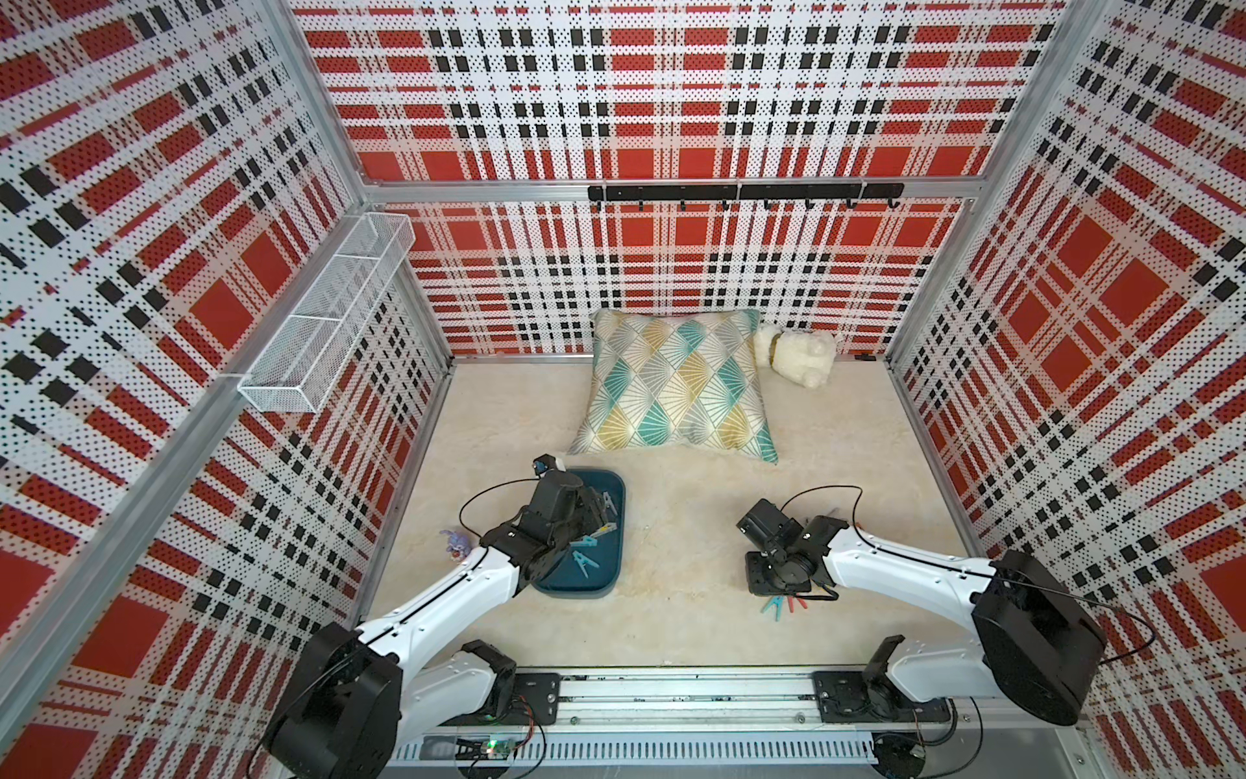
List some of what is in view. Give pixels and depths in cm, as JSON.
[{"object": "patterned teal gold pillow", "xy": [659, 382], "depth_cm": 96.4}, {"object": "white plush teddy bear", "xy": [794, 359], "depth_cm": 112.9}]
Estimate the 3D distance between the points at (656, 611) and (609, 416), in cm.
37.2
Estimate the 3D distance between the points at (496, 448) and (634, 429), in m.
0.344
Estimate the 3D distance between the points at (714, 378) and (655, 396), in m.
0.129
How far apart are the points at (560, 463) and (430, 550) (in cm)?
33.5
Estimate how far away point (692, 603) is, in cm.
84.2
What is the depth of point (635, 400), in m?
0.954
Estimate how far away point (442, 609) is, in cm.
49.1
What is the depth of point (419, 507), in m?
0.967
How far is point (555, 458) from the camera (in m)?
0.808
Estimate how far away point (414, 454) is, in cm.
111.4
